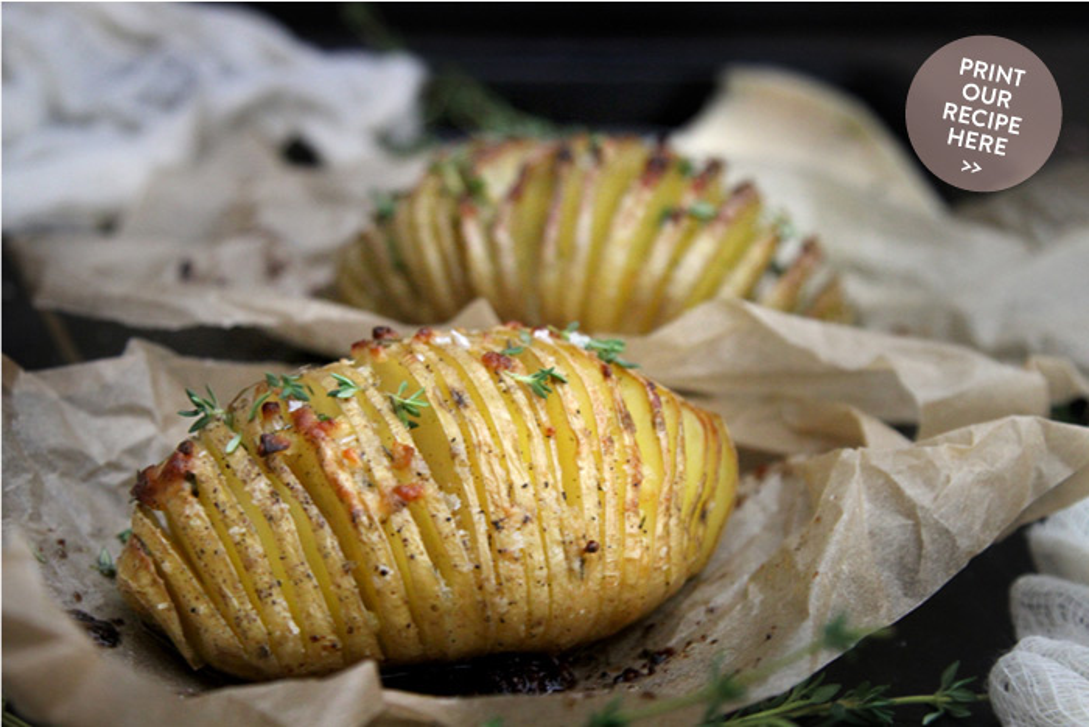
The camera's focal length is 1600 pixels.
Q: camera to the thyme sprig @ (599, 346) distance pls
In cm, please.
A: 28.7
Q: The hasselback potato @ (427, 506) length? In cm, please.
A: 10.2
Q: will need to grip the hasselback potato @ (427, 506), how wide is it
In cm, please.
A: 5.3
